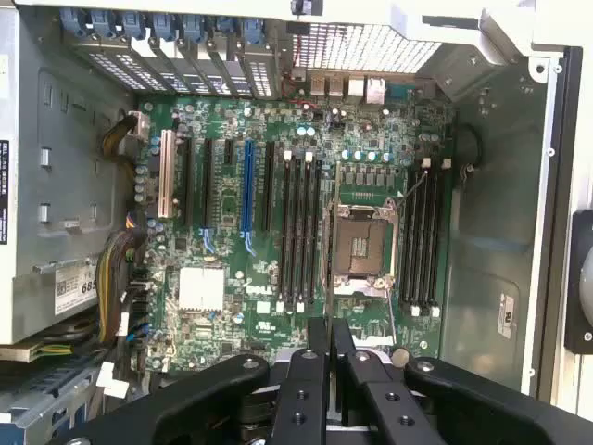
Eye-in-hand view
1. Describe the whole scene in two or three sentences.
An open desktop computer case is seen from above, with a green circuit board full of slots and connectors inside it. Bundles of coloured wires run along the left side, and bare metal walls surround the board. Black gripper parts reach in from the bottom of the view.
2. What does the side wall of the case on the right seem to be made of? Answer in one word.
Metal
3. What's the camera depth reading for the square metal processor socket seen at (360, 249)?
14.6 inches
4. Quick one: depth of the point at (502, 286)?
10.8 inches
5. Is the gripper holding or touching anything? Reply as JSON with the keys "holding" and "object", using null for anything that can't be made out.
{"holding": null, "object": null}
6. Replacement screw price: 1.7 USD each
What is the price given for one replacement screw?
1.7 USD
